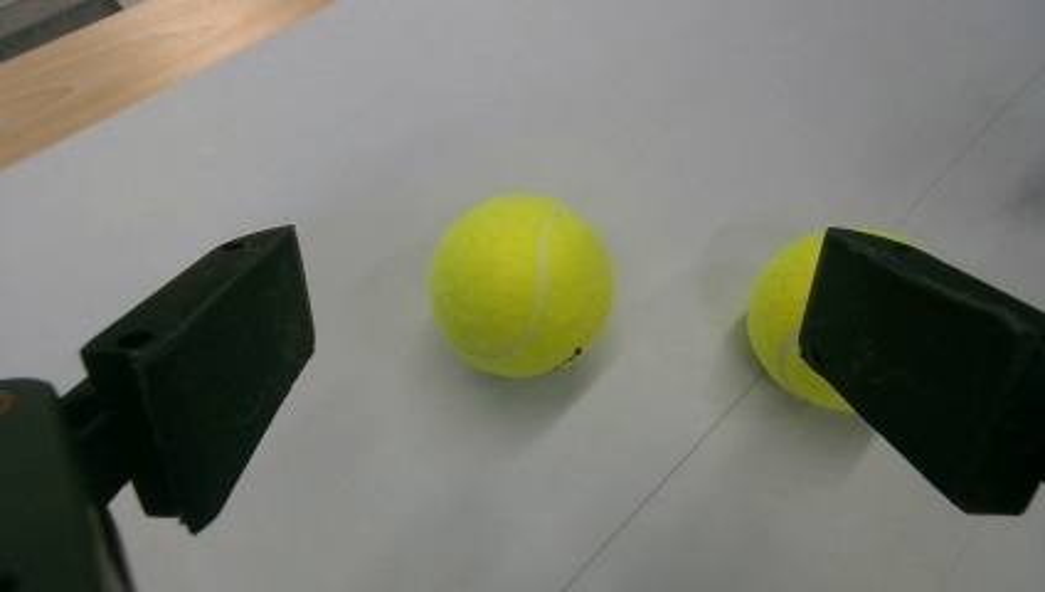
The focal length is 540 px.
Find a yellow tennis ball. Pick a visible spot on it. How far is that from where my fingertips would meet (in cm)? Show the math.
Where the fingertips would meet: pixel (546, 273), depth ≈ 10.8 cm
Yellow tennis ball: pixel (521, 287), depth ≈ 16.7 cm
Ahead = object depth − fingertip depth = 16.7 − 10.8 = 5.9 cm
Right of the fingertips ≈ -0.5 cm
Down from the fingertips ≈ 0.2 cm
Straight-line distance = √(ahead² + right² + down²) = √(5.9² + (-0.5)² + 0.2²) = 5.9 cm
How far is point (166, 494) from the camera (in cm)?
6.3
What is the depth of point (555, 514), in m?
0.194
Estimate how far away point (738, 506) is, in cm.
19.9
